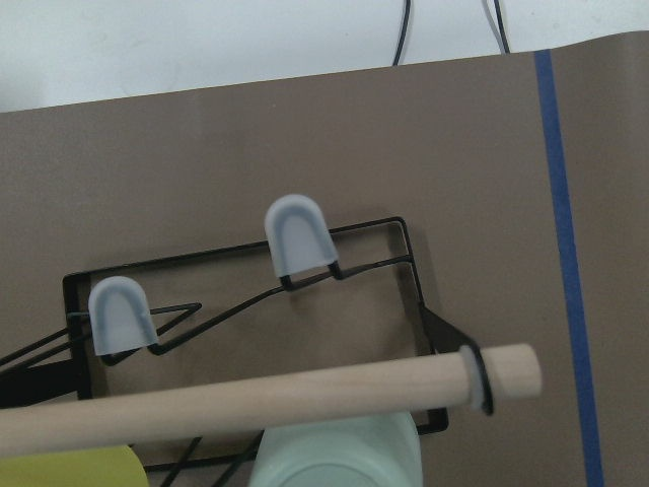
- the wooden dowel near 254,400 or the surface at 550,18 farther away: the surface at 550,18
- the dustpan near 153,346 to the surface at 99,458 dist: no dustpan visible
